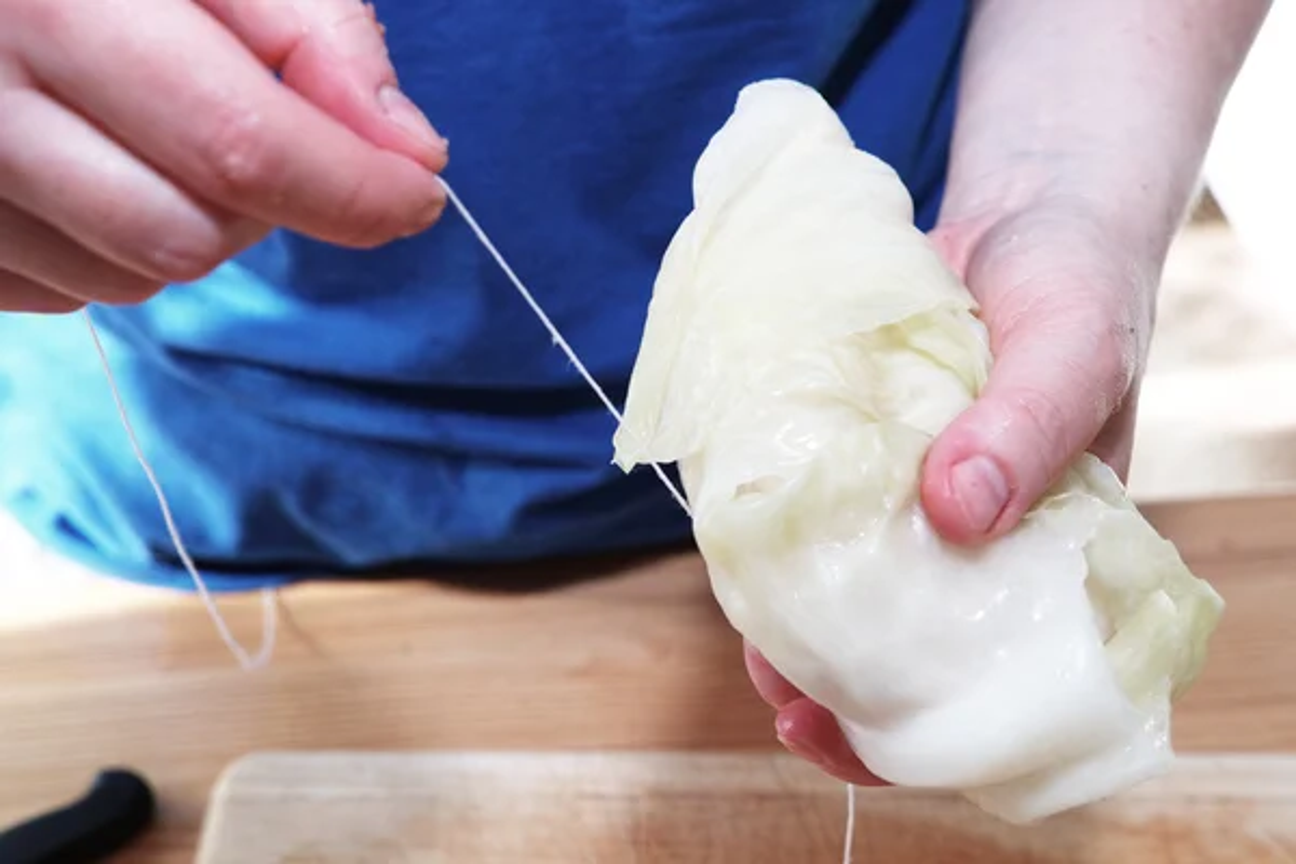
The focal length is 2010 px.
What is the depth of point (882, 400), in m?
0.414
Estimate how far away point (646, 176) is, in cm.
56.9
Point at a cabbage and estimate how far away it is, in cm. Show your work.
Position in the image: (837, 476)
Edge pixels: (694, 178), (1089, 800)
Size in the image = √((1089 − 694)² + (800 − 178)²) = 737 px
Physical size ≈ 14.5 cm
Depth = focal length × physical size ÷ size in the image = 2010 × 14.5 ÷ 737 = 39.5 cm
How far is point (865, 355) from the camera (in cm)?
41.9
